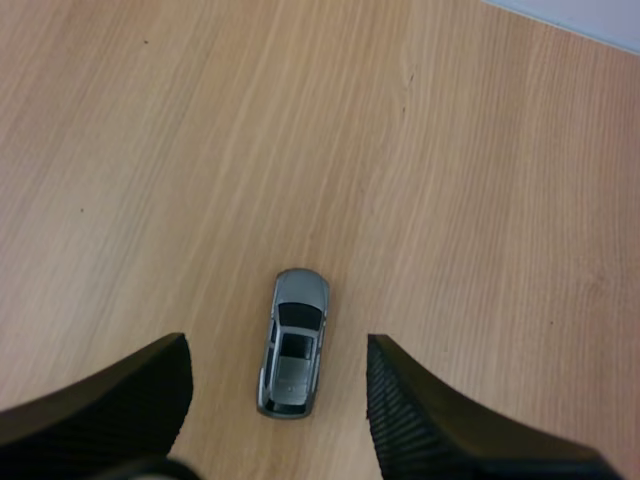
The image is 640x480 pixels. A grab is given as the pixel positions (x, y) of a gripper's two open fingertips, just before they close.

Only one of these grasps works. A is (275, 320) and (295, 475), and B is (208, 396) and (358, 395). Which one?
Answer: B

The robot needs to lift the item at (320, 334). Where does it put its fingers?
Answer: [[241, 333], [342, 348]]

